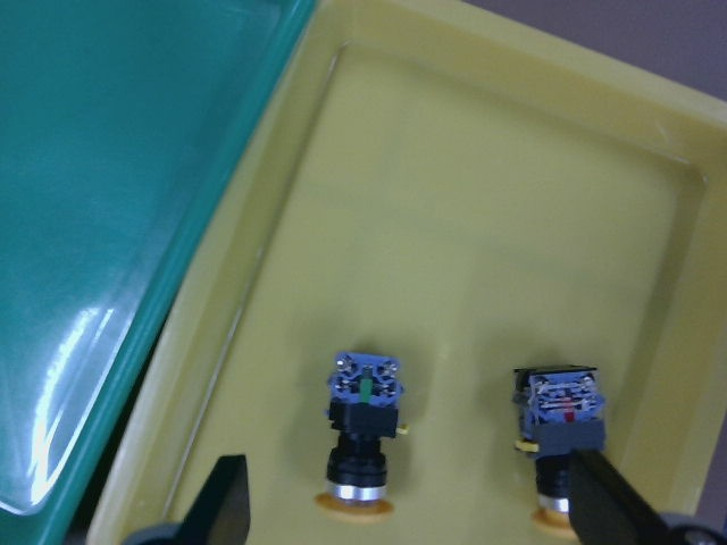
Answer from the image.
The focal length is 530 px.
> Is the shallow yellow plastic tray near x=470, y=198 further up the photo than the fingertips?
yes
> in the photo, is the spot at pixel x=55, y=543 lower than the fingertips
yes
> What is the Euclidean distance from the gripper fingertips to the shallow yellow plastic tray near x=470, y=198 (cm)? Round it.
roughly 16 cm
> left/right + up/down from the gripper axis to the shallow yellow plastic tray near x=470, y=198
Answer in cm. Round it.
4 cm right / 8 cm up
